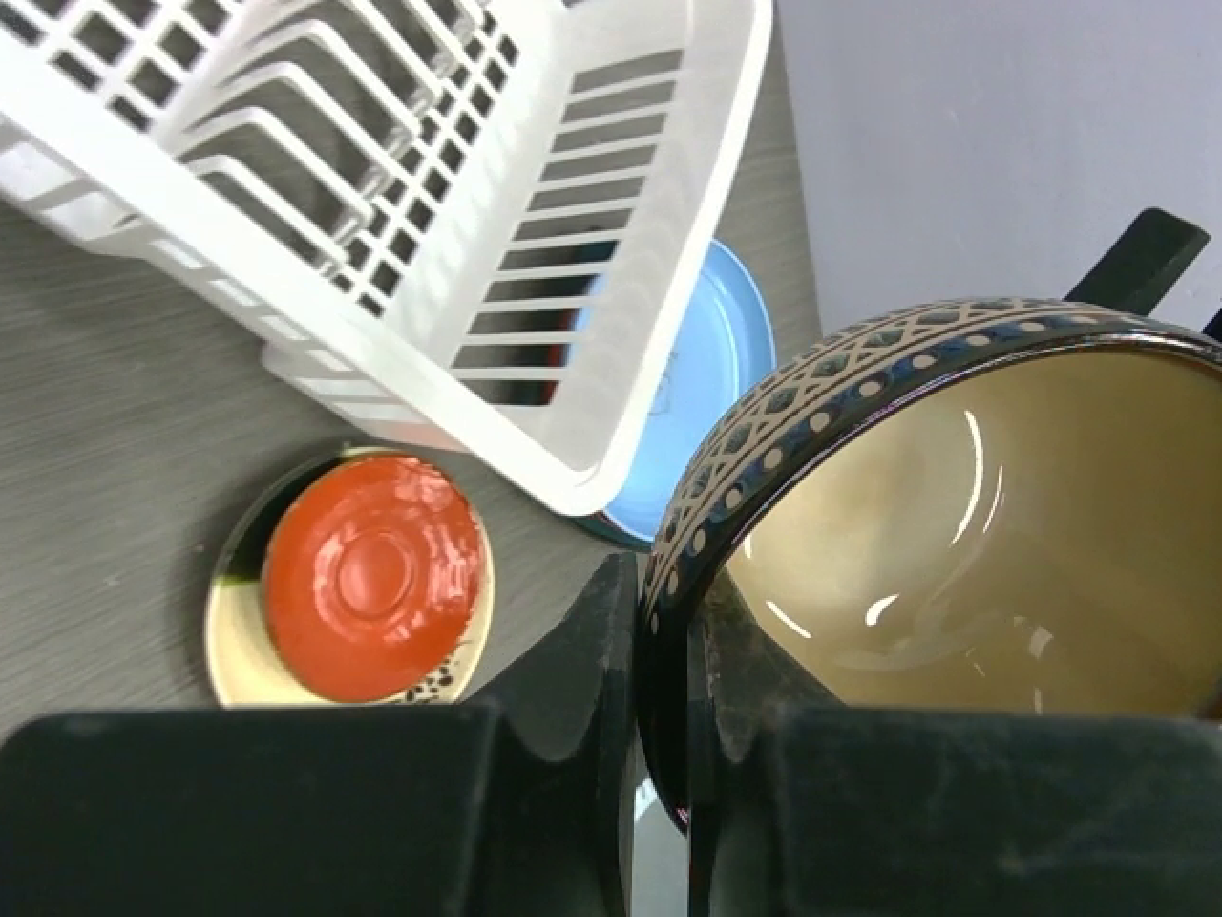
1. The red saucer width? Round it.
roughly 0.11 m
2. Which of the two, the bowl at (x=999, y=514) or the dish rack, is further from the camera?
the dish rack
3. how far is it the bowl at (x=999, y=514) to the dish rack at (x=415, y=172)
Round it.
roughly 0.35 m
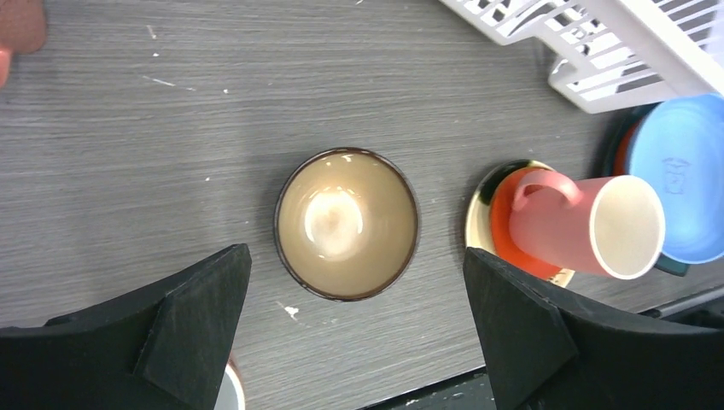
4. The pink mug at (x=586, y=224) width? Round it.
roughly 0.07 m
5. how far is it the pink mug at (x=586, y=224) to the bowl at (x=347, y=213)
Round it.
roughly 0.19 m
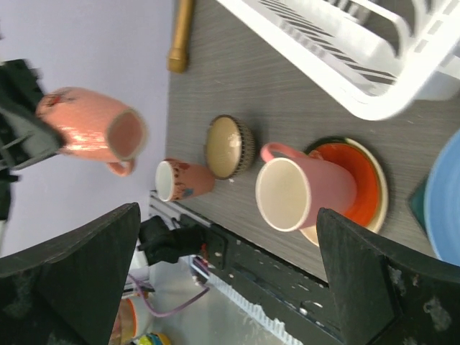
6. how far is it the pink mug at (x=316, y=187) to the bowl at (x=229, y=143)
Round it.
roughly 0.23 m
